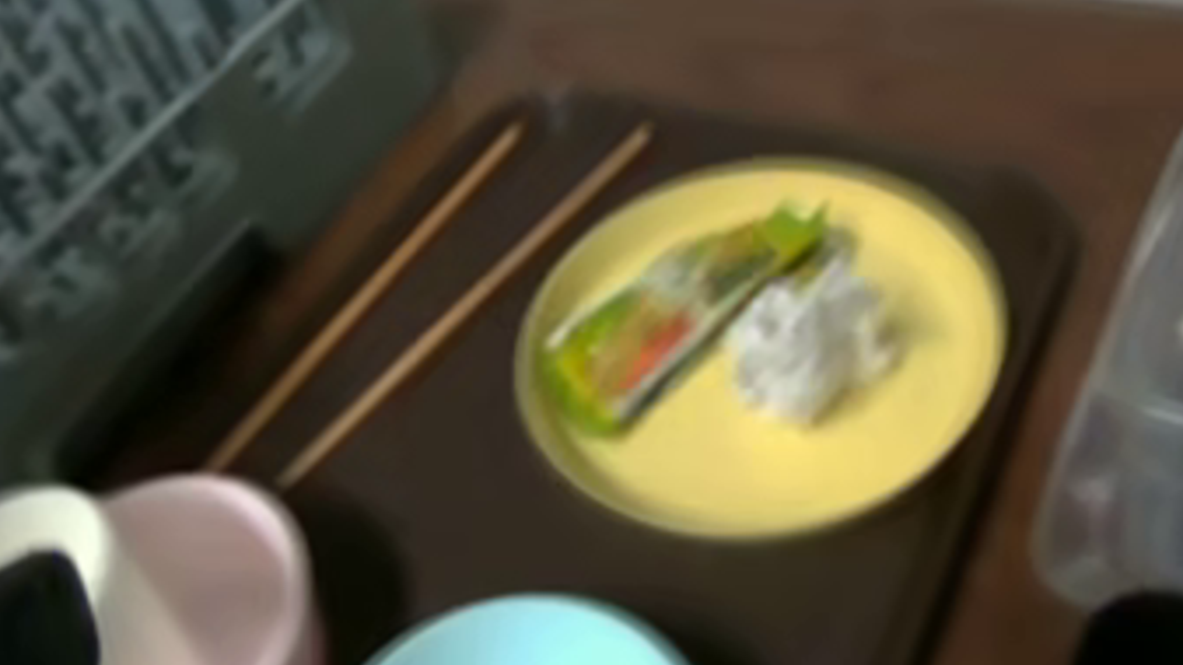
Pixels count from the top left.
Q: Ignore everything else; how wide is the plate @ x=715, y=474? Report lengths in mm.
A: 183
Q: depth from camera for the plate @ x=715, y=474
Report lengths in mm.
A: 412
